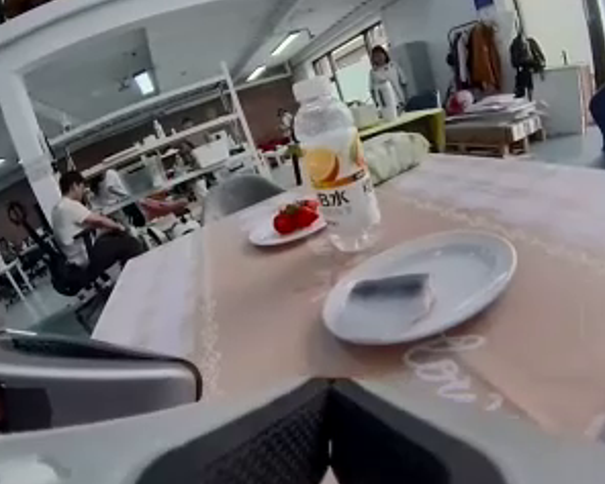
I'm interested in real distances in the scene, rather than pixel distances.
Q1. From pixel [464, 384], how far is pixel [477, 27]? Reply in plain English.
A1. As the crow flies, pixel [464, 384] to pixel [477, 27] is 14.2 ft.

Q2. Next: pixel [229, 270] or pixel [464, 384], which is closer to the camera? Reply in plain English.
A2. Between pixel [229, 270] and pixel [464, 384], the one that comes first in depth is pixel [464, 384].

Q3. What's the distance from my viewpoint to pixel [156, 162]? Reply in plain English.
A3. The distance from the camera to pixel [156, 162] comes out to 9.6 ft.

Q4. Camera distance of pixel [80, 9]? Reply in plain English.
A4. Pixel [80, 9] is at a depth of 7.0 ft.

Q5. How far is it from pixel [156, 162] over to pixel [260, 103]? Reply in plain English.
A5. The estimated distance from pixel [260, 103] to pixel [156, 162] is 8.0 ft.

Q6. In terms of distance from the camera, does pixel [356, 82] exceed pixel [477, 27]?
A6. Yep.

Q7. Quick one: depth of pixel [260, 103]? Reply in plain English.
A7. Pixel [260, 103] is at a depth of 15.5 ft.

